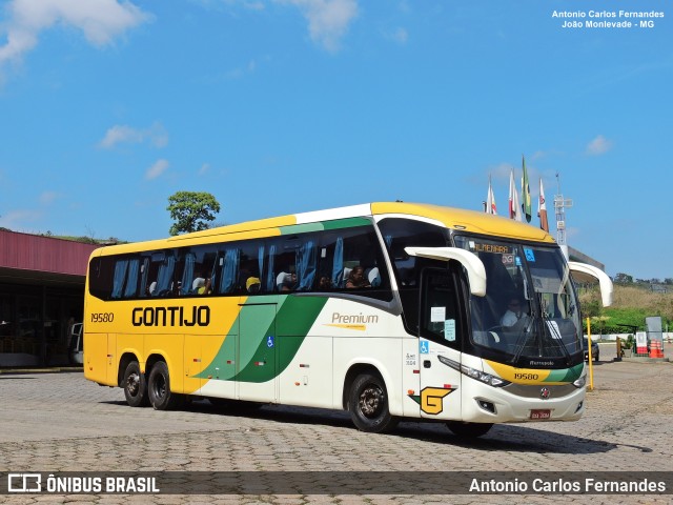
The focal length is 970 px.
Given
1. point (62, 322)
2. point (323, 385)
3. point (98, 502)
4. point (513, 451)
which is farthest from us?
point (62, 322)

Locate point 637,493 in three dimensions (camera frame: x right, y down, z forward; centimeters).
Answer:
(292, 234, 943)

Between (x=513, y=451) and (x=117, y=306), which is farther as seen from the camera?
(x=117, y=306)

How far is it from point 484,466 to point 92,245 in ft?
102

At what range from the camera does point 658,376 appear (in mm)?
40031

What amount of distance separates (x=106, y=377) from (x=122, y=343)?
37.1 inches

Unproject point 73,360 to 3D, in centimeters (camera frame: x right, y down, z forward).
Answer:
(-1217, 498, 4503)

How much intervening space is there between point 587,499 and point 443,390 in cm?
473

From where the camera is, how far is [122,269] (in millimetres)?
21406

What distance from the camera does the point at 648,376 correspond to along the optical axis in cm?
4009

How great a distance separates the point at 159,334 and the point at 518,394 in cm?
912

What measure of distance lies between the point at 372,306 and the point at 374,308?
0.06 m

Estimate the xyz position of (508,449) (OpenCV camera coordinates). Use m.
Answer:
(2.36, 2.71, 13.37)

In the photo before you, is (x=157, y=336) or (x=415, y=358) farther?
(x=157, y=336)

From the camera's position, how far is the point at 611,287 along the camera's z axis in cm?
1499

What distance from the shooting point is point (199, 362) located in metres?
18.9

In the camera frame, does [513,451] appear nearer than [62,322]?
Yes

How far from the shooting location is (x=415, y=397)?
14.0 meters

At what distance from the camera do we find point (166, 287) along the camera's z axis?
19906 millimetres

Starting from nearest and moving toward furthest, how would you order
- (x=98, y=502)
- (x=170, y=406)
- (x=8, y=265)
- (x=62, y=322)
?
(x=98, y=502)
(x=170, y=406)
(x=8, y=265)
(x=62, y=322)

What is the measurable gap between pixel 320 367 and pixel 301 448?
3.84m

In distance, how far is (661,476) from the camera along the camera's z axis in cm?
1092

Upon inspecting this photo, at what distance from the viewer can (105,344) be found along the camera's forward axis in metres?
21.5
